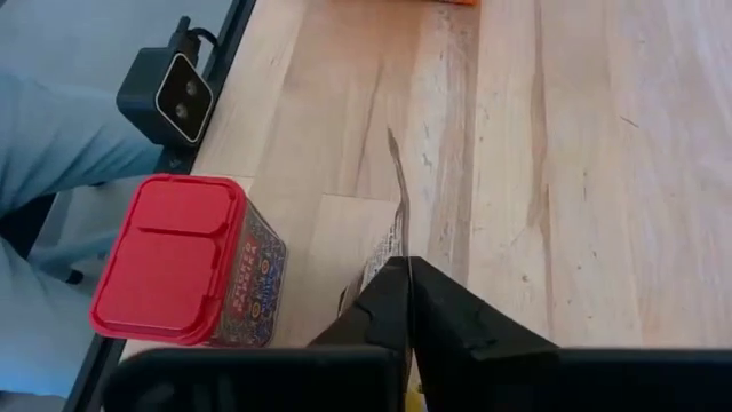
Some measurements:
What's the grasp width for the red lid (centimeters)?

About 4.6 centimetres.

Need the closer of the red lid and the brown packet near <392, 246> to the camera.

The red lid.

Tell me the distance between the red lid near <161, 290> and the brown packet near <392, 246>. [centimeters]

About 12.3 centimetres.

